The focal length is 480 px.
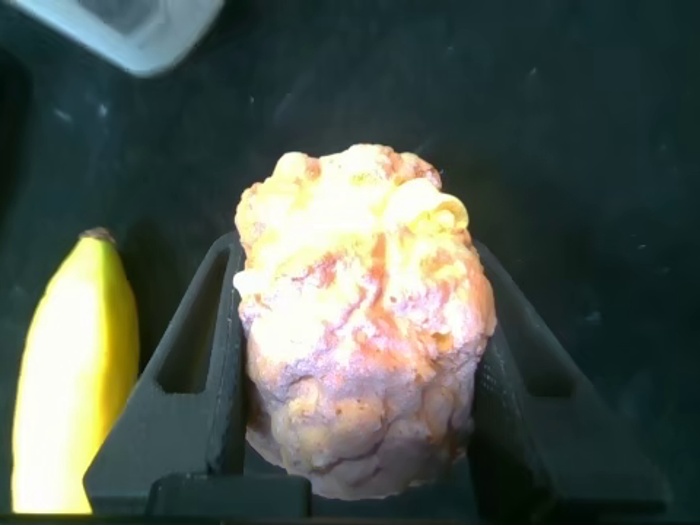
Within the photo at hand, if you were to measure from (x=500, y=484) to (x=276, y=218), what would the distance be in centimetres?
7.1

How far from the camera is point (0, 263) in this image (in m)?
0.159

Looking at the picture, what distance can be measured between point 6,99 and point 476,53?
0.497 feet

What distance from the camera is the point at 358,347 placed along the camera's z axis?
8.6 centimetres

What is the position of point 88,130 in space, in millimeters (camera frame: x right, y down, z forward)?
(-88, -44, 151)

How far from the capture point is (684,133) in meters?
0.136

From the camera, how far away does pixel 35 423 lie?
0.127 meters

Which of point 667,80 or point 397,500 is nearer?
point 667,80

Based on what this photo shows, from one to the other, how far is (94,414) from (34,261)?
6.4 cm

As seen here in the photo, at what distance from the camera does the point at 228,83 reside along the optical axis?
0.477 ft

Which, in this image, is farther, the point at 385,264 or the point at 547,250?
the point at 547,250

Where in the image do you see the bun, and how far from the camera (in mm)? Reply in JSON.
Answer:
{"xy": [360, 315], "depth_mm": 89}

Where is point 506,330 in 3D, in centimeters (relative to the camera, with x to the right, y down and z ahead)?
(3.2, 1.4, 10.1)

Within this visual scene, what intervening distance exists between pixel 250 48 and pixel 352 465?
122 millimetres

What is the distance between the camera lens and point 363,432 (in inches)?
3.43

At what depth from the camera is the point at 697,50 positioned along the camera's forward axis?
13.5 cm

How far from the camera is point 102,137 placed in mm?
151

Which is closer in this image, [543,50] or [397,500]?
[543,50]
